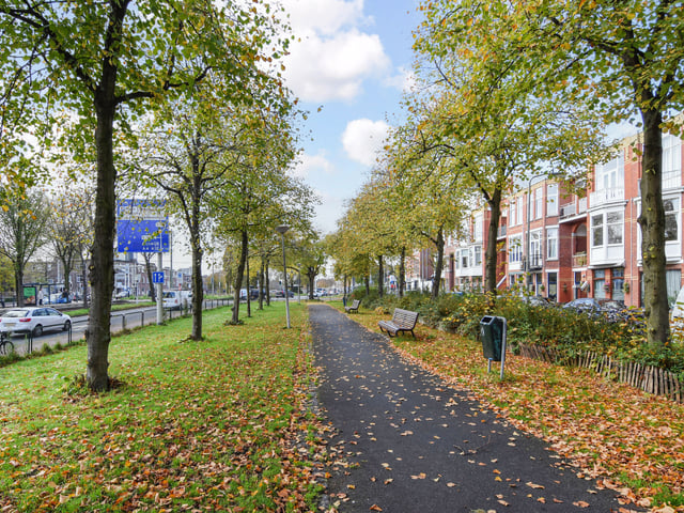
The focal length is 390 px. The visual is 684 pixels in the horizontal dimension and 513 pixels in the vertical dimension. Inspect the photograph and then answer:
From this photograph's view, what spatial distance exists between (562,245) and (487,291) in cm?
2730

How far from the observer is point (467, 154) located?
9.83m

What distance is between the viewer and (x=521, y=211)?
135 feet

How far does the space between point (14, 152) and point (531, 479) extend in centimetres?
984

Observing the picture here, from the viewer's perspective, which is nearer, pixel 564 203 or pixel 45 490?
pixel 45 490

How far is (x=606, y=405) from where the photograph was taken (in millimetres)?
6136

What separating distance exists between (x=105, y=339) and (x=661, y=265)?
396 inches

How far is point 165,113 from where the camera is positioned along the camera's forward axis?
24.3 feet

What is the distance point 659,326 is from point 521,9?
237 inches

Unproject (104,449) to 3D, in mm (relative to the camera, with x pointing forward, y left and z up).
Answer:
(4385, 2778, -2252)

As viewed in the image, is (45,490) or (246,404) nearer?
(45,490)

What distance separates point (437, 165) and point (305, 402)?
9208mm

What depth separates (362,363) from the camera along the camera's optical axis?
9.94 metres

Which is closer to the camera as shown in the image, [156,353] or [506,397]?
[506,397]

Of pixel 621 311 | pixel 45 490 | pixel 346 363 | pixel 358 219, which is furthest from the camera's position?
pixel 358 219

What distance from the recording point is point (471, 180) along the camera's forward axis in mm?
12208

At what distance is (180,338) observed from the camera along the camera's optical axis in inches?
576

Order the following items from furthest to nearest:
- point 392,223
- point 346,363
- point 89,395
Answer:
1. point 392,223
2. point 346,363
3. point 89,395

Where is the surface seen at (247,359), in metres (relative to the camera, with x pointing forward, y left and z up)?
(10.17, 2.53, -2.75)

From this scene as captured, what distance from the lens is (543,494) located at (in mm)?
3742

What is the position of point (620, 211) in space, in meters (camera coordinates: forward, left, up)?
(27.91, -19.48, 3.18)

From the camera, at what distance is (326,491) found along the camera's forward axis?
12.6 feet

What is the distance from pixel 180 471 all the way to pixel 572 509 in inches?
150
